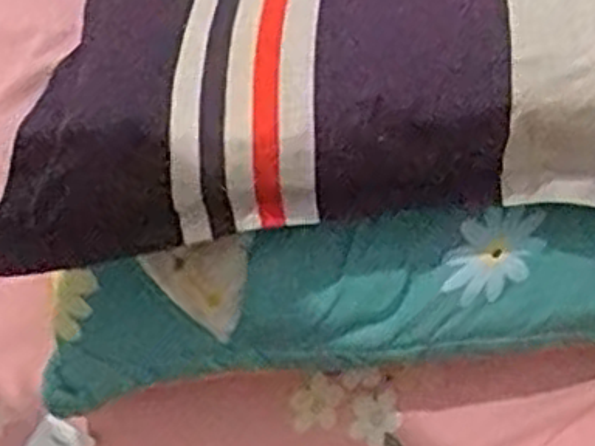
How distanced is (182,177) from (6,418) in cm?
30.9

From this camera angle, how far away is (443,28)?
2.215ft

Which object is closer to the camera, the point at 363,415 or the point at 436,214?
the point at 436,214

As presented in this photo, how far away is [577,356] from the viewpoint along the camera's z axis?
2.490ft

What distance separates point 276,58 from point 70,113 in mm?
171

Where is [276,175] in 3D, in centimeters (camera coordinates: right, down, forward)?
(-1.4, -3.2, 65.2)

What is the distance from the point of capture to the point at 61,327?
0.772 metres

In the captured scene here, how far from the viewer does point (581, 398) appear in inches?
30.12

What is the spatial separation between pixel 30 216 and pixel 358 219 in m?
0.230

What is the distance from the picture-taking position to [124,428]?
82.3 centimetres

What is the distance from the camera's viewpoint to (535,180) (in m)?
0.676

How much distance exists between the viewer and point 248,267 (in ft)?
2.385

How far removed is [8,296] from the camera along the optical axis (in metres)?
0.851

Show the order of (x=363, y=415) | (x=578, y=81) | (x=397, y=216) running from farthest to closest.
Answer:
(x=363, y=415), (x=397, y=216), (x=578, y=81)

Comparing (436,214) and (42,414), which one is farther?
(42,414)

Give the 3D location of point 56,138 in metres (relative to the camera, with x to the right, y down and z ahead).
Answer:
(-0.171, -0.061, 0.703)

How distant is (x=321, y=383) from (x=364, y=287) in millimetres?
133

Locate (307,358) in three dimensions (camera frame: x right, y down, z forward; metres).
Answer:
(0.009, 0.107, 0.741)

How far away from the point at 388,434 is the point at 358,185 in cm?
23.5

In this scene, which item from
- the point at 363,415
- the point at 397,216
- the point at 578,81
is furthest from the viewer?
the point at 363,415

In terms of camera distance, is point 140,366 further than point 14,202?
Yes

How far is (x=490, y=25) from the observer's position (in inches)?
25.78

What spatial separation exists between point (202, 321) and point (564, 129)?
314mm
